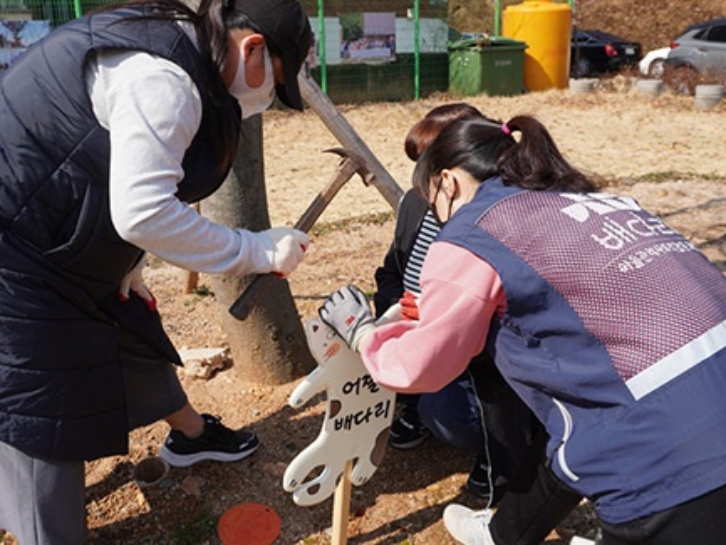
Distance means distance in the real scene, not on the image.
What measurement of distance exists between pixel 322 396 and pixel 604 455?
166 centimetres

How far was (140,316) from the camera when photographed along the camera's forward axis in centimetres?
202

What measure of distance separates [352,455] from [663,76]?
12.4 m

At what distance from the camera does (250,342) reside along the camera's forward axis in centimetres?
289

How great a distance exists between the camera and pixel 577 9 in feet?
75.7

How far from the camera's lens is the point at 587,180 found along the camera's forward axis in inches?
65.9

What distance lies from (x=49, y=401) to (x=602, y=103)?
11.3 metres

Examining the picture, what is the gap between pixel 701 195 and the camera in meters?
5.79

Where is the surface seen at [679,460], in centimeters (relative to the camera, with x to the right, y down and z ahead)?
(56, 33, 136)

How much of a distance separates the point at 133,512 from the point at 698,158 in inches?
273

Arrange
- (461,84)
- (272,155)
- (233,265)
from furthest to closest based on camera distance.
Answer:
(461,84), (272,155), (233,265)

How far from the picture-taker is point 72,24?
1.56 metres

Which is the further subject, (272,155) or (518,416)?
(272,155)

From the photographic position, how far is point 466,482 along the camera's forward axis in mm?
2447

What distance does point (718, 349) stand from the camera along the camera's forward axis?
1.39 m

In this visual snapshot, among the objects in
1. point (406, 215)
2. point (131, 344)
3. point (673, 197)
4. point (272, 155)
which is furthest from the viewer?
point (272, 155)

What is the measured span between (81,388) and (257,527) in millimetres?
794

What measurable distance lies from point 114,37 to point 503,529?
1.50 m

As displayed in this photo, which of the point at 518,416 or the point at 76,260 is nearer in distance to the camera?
the point at 76,260

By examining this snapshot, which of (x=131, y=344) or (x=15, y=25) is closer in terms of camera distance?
(x=131, y=344)

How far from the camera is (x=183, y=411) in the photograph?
2424 mm

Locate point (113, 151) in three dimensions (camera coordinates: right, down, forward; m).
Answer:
(-0.47, -0.22, 1.39)

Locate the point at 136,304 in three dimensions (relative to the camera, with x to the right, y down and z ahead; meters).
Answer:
(-0.62, 0.09, 2.03)
